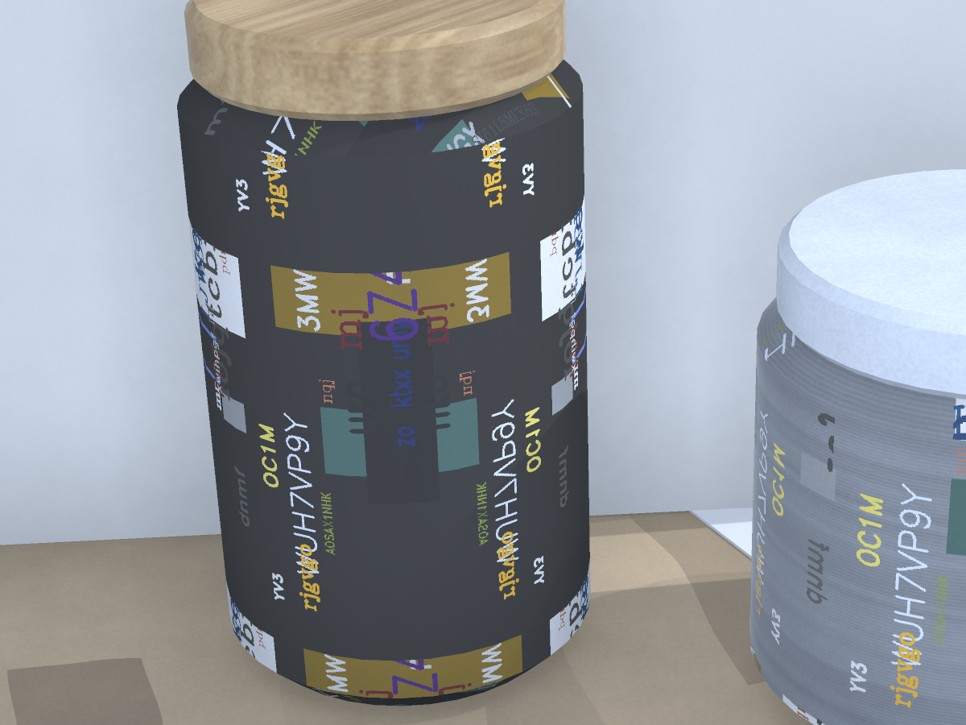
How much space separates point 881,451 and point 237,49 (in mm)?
133

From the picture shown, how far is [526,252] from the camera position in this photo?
37.4 centimetres

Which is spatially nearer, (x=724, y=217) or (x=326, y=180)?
(x=326, y=180)

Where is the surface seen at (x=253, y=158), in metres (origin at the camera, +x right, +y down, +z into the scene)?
(-0.041, -0.036, 0.362)

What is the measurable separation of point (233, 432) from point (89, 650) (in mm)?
71

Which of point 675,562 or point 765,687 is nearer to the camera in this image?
point 765,687

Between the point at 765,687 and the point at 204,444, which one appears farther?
the point at 204,444

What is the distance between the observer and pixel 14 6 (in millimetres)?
421

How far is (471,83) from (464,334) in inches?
1.84

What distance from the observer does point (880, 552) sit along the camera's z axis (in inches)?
14.27

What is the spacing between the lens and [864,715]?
1.242 ft

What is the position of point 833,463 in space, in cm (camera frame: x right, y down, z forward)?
(6.3, 1.8, 36.3)

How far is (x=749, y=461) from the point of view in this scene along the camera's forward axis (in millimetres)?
473

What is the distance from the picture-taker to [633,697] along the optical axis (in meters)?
0.411

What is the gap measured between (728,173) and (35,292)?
0.155 metres

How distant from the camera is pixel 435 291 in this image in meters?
0.367

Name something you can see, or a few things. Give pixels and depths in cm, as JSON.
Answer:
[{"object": "jar", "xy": [393, 335], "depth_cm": 37.0}]

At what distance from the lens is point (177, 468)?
1.536 feet
